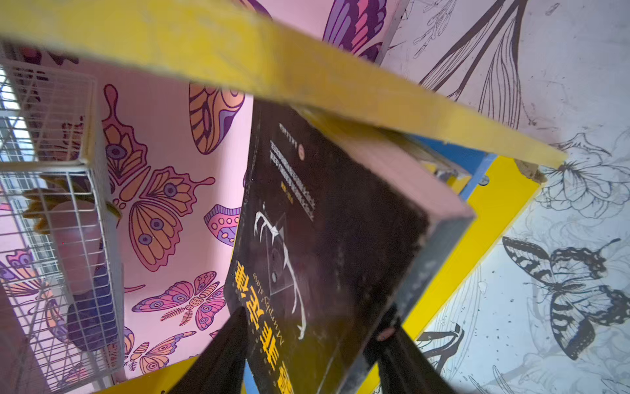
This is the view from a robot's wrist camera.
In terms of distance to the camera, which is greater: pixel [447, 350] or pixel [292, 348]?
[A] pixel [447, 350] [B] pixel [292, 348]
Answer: [A]
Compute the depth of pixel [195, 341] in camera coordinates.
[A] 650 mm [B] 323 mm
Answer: [A]
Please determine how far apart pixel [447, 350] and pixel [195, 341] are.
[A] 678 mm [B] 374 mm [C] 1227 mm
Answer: [A]
